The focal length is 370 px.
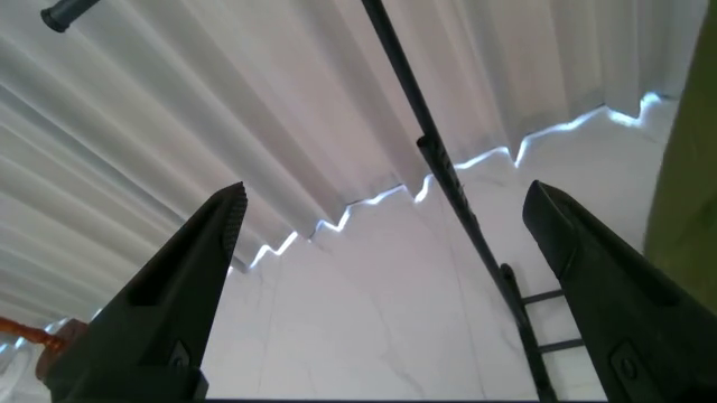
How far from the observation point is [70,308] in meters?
2.036

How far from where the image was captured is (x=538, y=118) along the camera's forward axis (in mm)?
1365

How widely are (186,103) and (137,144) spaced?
27.8cm

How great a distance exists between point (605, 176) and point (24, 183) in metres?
2.099

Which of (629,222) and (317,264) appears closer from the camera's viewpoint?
(629,222)

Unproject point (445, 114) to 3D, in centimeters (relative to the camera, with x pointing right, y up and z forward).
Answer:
(33.2, 32.9, 135.3)

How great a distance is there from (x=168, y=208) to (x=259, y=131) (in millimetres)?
559

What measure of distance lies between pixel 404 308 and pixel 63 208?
57.36 inches

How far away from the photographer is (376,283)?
53.18 inches

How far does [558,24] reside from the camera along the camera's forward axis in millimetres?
1114

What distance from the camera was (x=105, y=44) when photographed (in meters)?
1.073

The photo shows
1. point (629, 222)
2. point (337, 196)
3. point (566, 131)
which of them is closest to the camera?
point (629, 222)

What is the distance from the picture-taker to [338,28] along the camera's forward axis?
43.76 inches

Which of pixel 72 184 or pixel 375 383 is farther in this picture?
pixel 72 184

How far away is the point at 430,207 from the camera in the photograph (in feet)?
4.785

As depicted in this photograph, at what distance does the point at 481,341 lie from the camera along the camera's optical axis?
3.411ft

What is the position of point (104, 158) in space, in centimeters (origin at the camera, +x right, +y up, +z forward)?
(-92.6, 16.3, 132.0)

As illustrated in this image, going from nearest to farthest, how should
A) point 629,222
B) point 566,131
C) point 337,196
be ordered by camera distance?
point 629,222 < point 566,131 < point 337,196

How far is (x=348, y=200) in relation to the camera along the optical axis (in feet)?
5.459

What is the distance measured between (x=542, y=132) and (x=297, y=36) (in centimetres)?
97.8

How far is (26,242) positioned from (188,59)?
4.118 feet

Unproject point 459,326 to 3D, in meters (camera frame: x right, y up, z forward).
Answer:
(0.314, -0.376, 1.098)

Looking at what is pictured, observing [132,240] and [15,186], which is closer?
[15,186]
